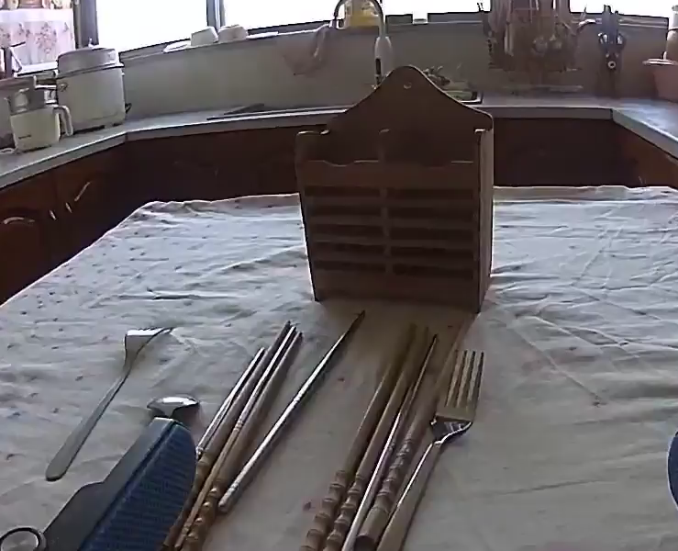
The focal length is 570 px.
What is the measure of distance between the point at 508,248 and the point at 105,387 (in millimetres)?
393

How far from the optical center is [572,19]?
1554 millimetres

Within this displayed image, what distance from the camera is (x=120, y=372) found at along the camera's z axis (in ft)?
1.271

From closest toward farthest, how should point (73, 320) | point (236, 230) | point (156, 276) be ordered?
point (73, 320) < point (156, 276) < point (236, 230)

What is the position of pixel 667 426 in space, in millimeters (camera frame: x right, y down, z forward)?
(177, 86, 265)

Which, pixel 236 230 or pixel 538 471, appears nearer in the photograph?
pixel 538 471

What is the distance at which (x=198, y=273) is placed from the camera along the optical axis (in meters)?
0.560

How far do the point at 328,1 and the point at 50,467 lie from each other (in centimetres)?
215.5

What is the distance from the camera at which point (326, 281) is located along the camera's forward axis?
0.473m

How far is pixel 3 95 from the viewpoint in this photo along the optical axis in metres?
1.710

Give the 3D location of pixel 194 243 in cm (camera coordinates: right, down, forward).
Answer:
(-17.2, -3.6, 65.4)

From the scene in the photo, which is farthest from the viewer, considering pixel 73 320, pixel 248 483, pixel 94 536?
pixel 73 320

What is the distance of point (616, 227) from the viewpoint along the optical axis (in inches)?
22.57

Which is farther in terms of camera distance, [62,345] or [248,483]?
[62,345]

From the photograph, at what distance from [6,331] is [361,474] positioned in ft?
1.274

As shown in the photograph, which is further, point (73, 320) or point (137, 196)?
point (137, 196)

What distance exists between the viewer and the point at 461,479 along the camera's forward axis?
260mm

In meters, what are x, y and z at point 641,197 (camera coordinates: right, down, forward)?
(0.383, -0.099, 0.642)

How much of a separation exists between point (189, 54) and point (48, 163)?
38.84 inches

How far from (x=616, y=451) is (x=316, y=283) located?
0.286 m

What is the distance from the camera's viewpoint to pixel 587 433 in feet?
0.899

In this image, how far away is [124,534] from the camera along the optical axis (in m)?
0.080

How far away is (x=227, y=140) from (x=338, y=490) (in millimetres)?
1446
